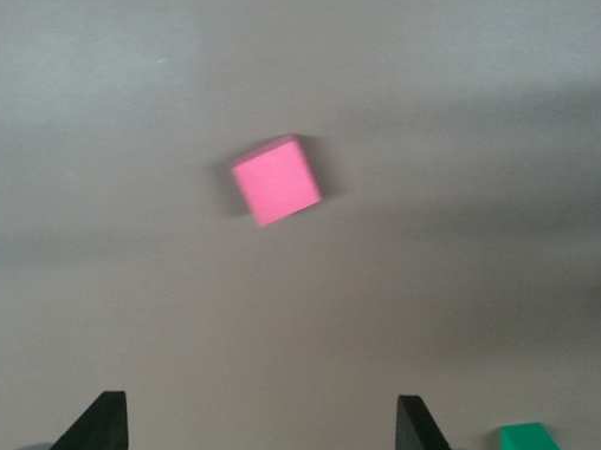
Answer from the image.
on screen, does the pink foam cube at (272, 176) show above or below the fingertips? Above.
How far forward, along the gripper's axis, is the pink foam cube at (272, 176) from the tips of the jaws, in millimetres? About 246 millimetres.
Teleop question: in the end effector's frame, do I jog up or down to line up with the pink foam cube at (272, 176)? Up.
